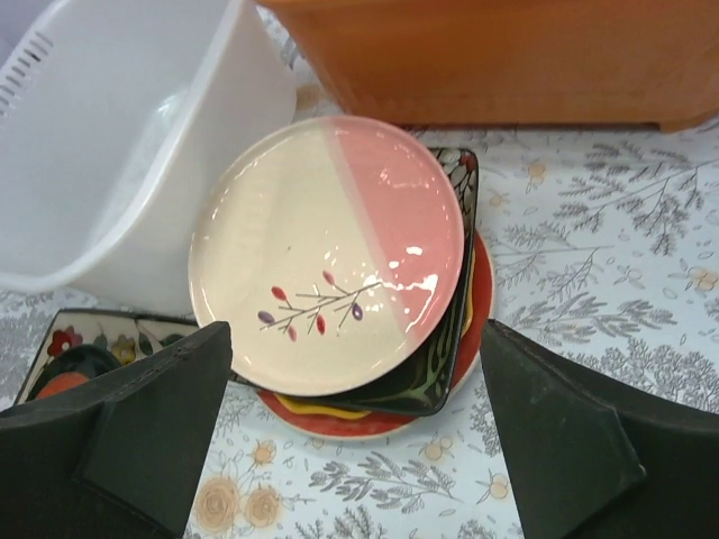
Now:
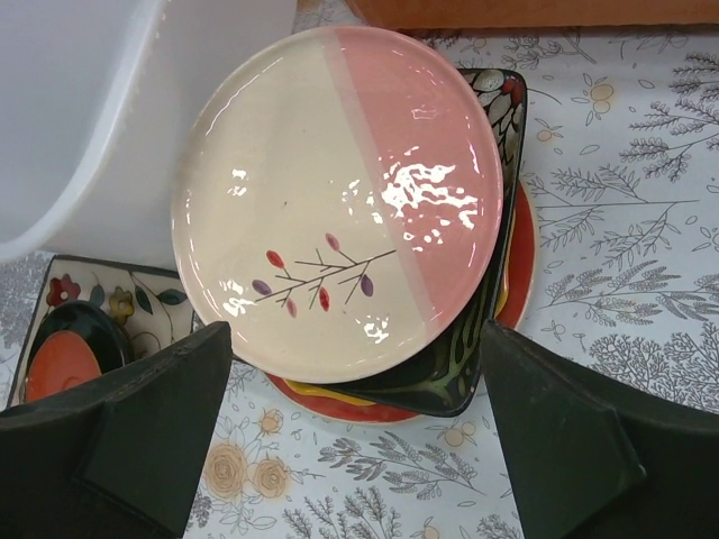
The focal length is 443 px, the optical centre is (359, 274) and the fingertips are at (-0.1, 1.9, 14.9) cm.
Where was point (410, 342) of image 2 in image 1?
[394, 355]
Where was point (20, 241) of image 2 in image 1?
[56, 276]
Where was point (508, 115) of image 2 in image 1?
[465, 179]
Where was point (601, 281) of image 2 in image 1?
[547, 310]
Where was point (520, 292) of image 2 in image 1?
[483, 317]
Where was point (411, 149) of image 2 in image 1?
[392, 206]
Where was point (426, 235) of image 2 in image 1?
[404, 270]
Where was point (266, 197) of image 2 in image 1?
[272, 243]
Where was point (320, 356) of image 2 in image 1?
[316, 373]
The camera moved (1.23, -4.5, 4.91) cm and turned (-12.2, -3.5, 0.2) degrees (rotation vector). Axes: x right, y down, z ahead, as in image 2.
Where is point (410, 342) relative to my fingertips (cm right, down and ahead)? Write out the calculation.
Same point in image 1: (394, 355)
Lens distortion: small
With the camera's turn undone = (394, 355) rotated by (12.2, 3.5, -0.2) degrees = (421, 260)
Disparity in y = 260 - 342 = -82 px
Pixels from centre = 260 - 274 = -14 px
Depth = (focal length * move down - pixels from centre * move ahead) / disparity = (443 * (-4.5) - (-14) * 4.91) / (-82) = (-1993.5 - (-68.74)) / (-82) = -1924.76 / (-82) = 23.5 cm
Right of the camera = (x - centre x) * depth / focal length = (410 - 359) * 23.5 / 443 = 2.7 cm
Down from the camera = (y - centre y) * depth / focal length = (342 - 274) * 23.5 / 443 = 3.6 cm
Offset = (right, down, depth) - fingertips = (2.7, 3.6, 23.5) - (-0.1, 1.9, 14.9) = (2.8, 1.7, 8.6) cm
Between the fingers? no
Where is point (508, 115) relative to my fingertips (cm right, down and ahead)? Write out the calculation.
Same point in image 1: (465, 179)
Lens distortion: small
With the camera's turn undone = (465, 179) rotated by (12.2, 3.5, -0.2) degrees = (503, 71)
Disparity in y = 71 - 115 = -44 px
Pixels from centre = 71 - 274 = -203 px
Depth = (focal length * move down - pixels from centre * move ahead) / disparity = (443 * (-4.5) - (-203) * 4.91) / (-44) = (-1993.5 - (-996.73)) / (-44) = -996.77 / (-44) = 22.7 cm
Right of the camera = (x - centre x) * depth / focal length = (508 - 359) * 22.7 / 443 = 7.6 cm
Down from the camera = (y - centre y) * depth / focal length = (115 - 274) * 22.7 / 443 = -8.1 cm
Offset = (right, down, depth) - fingertips = (7.6, -8.1, 22.7) - (-0.1, 1.9, 14.9) = (7.7, -10.0, 7.8) cm
Between the fingers? no
